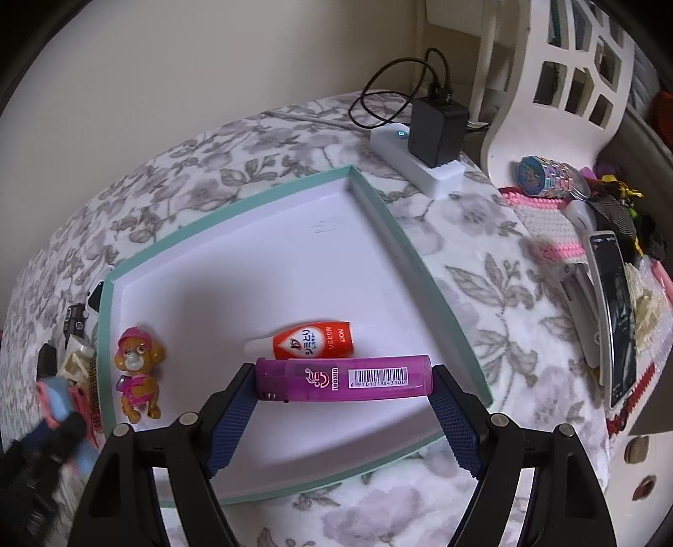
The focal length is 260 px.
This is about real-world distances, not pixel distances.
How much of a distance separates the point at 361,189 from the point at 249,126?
0.902ft

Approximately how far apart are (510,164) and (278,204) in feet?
0.993

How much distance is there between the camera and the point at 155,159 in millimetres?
344

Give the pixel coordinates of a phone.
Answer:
[616,316]

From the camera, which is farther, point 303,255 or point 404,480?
point 303,255

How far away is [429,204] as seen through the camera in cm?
23.6

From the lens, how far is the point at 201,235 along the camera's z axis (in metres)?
0.222

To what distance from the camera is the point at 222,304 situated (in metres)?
0.200

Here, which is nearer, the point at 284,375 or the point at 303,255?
the point at 284,375

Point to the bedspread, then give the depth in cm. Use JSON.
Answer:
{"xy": [475, 295], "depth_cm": 19.1}

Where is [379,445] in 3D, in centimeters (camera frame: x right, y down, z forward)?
(2.5, 9.7, 14.9)

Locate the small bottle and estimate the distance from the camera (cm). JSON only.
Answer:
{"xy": [311, 342], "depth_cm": 16.1}

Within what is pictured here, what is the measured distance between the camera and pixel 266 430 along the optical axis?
0.513 feet

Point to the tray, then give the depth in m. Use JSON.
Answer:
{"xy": [370, 198], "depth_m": 0.214}

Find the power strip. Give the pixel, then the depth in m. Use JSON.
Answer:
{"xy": [417, 164], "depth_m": 0.226}

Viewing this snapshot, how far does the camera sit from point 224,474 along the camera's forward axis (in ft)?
0.465

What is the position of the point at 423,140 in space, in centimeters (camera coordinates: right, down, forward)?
(7.7, -14.7, 20.2)

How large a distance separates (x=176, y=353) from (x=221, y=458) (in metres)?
0.153

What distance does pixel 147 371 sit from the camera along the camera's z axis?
0.523 feet

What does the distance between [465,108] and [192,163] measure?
368mm

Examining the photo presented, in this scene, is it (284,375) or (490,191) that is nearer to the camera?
(284,375)

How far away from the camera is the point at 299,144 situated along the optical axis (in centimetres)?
29.5
